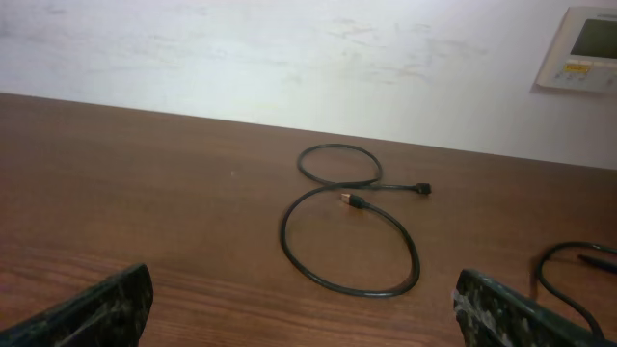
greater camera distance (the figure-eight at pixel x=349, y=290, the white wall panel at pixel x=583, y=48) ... white wall panel
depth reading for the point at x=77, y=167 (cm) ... 44.3
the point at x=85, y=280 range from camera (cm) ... 28.4
